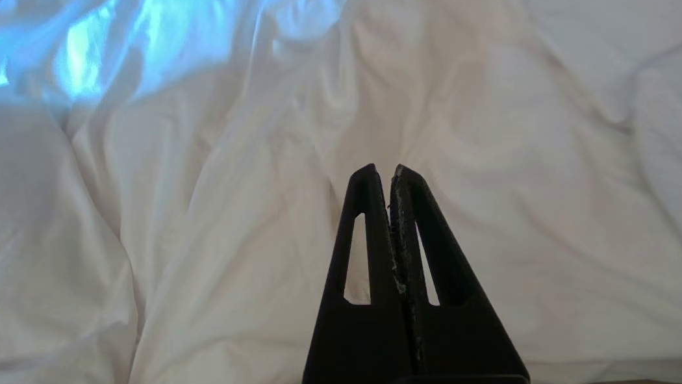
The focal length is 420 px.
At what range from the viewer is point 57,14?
89.3 cm

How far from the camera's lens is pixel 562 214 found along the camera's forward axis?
33.6 cm

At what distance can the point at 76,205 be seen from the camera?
534mm

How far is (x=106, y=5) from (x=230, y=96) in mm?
516

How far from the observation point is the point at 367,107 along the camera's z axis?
1.383 ft

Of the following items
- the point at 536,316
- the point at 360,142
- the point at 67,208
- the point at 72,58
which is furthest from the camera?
the point at 72,58

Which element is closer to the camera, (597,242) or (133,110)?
(597,242)

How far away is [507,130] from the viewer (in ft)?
1.261

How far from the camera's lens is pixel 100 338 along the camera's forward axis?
1.362 ft

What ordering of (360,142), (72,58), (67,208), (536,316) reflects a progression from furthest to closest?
(72,58), (67,208), (360,142), (536,316)

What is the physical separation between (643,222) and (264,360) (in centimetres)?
34.3

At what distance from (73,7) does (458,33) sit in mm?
848

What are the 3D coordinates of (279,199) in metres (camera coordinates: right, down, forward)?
(-0.059, 0.008, 0.409)

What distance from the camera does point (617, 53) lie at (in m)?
0.357

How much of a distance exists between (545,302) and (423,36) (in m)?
0.279

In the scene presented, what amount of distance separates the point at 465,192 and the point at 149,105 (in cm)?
46.0

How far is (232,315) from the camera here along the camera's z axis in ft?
1.293

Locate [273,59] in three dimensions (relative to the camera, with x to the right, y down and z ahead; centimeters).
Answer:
(-9.5, -18.8, 60.7)

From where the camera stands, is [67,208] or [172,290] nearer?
[172,290]

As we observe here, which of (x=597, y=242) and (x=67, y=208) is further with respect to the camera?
(x=67, y=208)

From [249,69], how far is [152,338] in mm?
366

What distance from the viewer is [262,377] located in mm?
381

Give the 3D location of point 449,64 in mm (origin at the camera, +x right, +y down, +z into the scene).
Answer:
(115, -134, 441)
